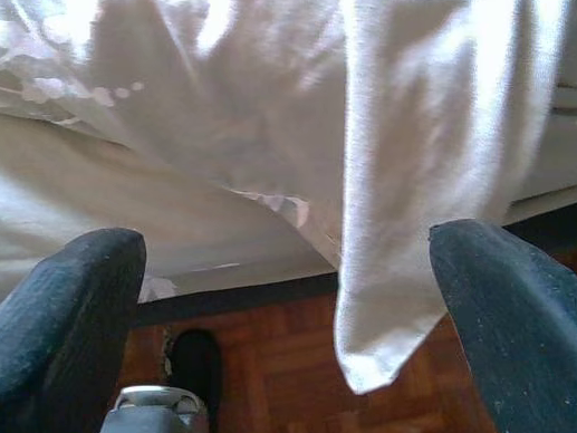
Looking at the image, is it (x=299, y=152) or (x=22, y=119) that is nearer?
(x=299, y=152)

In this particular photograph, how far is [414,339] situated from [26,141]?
0.220 m

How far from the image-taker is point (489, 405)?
3.21 inches

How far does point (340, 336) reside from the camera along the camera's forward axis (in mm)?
173

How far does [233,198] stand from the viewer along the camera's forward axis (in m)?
0.250

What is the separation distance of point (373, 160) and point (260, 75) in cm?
4.8

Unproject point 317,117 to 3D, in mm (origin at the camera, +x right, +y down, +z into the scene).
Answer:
(10, -36, 163)

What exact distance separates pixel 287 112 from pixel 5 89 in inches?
5.51

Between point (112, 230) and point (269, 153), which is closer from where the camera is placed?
point (112, 230)

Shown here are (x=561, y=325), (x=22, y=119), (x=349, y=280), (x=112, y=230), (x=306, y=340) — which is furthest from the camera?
(x=306, y=340)

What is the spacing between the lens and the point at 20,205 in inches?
9.64

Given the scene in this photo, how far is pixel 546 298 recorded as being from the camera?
66mm

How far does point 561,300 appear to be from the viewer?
65 millimetres

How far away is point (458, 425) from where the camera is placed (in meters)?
0.714

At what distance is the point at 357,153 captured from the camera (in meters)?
0.139

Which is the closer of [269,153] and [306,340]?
[269,153]

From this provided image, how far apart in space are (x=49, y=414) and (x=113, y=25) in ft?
0.441

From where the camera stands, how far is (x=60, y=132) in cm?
23.9

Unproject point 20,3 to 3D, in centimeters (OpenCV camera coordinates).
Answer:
(-9.6, -7.6, 15.8)

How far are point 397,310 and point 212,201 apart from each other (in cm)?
12.5

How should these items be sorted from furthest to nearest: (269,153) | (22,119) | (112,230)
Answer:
(22,119)
(269,153)
(112,230)

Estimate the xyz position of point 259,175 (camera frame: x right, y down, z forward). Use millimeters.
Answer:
(-14, -19, 209)

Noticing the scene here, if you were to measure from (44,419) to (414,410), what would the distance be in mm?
747
